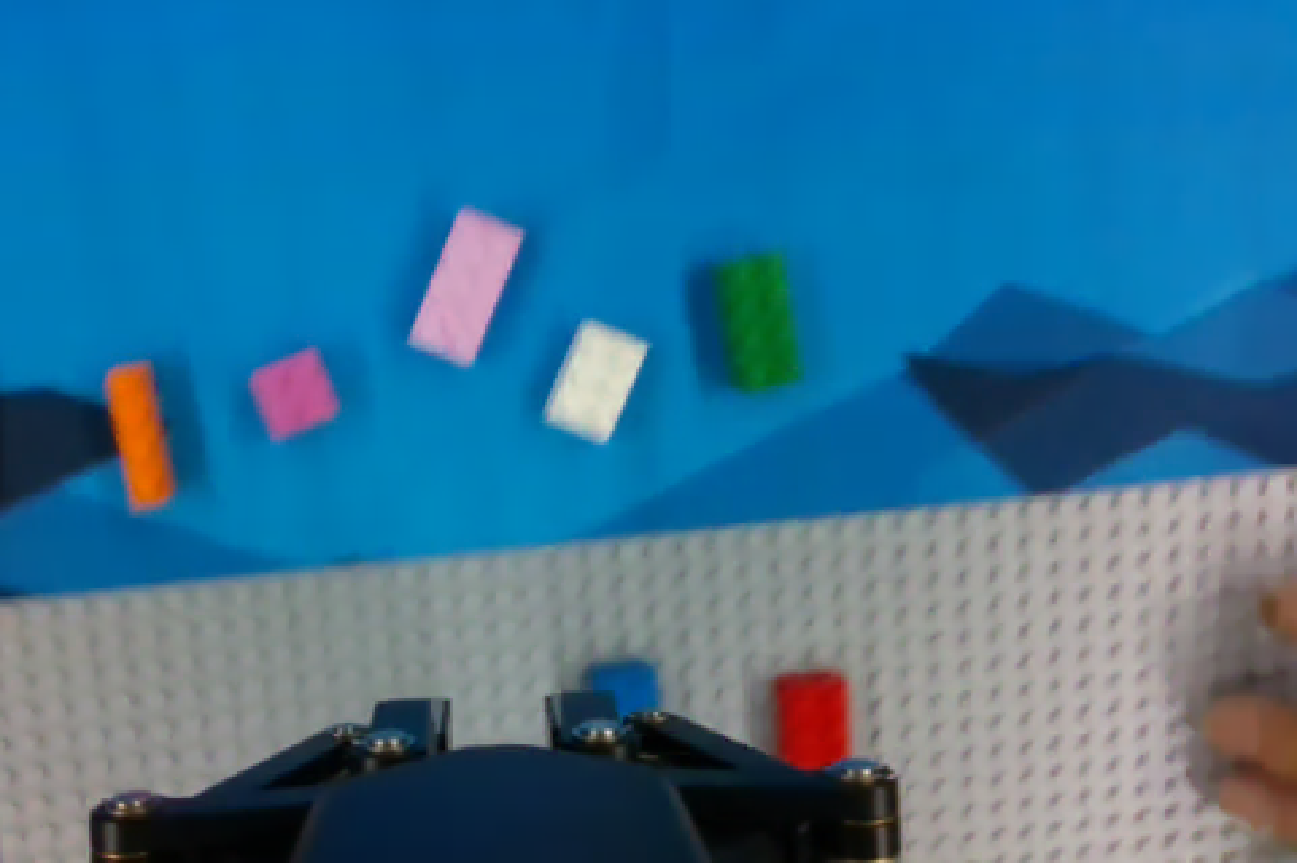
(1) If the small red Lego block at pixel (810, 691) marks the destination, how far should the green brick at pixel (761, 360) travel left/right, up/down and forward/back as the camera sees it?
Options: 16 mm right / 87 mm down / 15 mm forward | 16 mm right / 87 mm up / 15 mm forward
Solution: 16 mm right / 87 mm down / 15 mm forward
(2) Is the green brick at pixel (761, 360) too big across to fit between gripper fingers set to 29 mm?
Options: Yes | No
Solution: No
